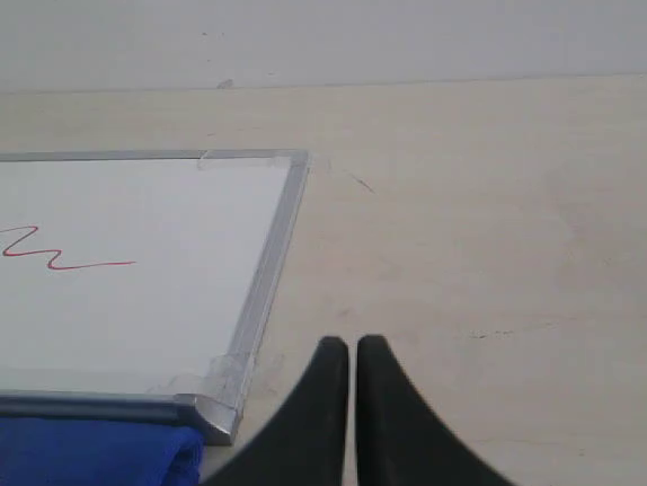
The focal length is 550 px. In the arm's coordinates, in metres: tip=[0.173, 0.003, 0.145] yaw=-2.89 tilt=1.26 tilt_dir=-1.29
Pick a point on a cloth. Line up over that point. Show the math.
Cloth: at (96, 469)
Going straight down, the gripper lands: below the image
Error right in the image ~ -0.129 m
Error up in the image ~ 0.058 m
Image right, in the arm's axes = (cos(yaw), sin(yaw)) = (cos(-2.89), sin(-2.89)) = (-0.969, -0.249)
Image up, in the arm's axes = (-sin(yaw), cos(yaw)) = (0.249, -0.969)
Move = error right * image right + error up * image up = -0.129 * (-0.969, -0.249) + 0.058 * (0.249, -0.969) = (0.139, -0.024) m
Goal = tip + move = (0.173, 0.003) + (0.139, -0.024) = (0.312, -0.021) m
Length of the move = sqrt(0.139**2 + (-0.024)**2) = 0.141 m
Lined up already (within 0.02 m)? 0.141 >= 0.02, so no
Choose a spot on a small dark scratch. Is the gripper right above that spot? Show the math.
Small dark scratch: at (362, 183)
Going straight down, the gripper lands: below the image
Error right in the image ~ -0.008 m
Error up in the image ~ 0.338 m
Image right, in the arm's axes = (cos(yaw), sin(yaw)) = (cos(-2.89), sin(-2.89)) = (-0.969, -0.249)
Image up, in the arm's axes = (-sin(yaw), cos(yaw)) = (0.249, -0.969)
Move = error right * image right + error up * image up = -0.008 * (-0.969, -0.249) + 0.338 * (0.249, -0.969) = (0.092, -0.326) m
Goal = tip + move = (0.173, 0.003) + (0.092, -0.326) = (0.265, -0.323) m
Length of the move = sqrt(0.092**2 + (-0.326)**2) = 0.339 m
Lined up (within 0.02 m)? 0.339 >= 0.02, so no
